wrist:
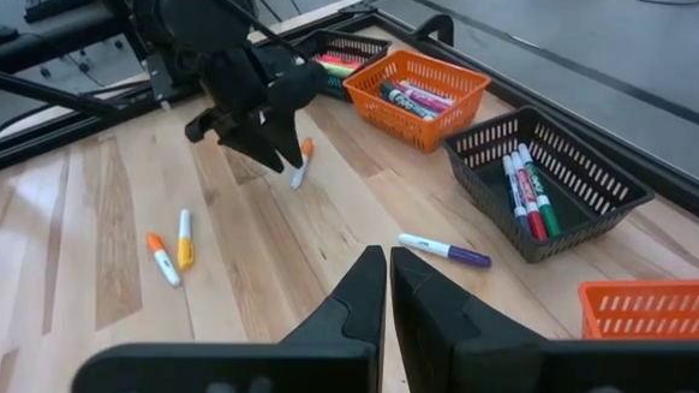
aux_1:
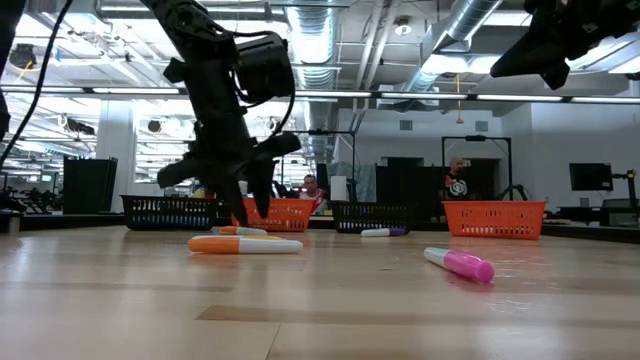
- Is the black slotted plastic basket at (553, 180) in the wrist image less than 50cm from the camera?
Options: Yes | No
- Yes
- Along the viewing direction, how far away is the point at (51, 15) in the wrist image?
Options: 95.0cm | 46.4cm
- 95.0cm
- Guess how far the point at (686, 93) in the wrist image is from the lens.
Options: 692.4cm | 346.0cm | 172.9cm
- 172.9cm
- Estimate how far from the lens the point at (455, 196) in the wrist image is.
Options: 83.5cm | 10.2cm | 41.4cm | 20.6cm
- 41.4cm
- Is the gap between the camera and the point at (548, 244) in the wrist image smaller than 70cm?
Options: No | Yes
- Yes
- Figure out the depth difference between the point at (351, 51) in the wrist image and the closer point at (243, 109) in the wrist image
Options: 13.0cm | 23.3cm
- 23.3cm
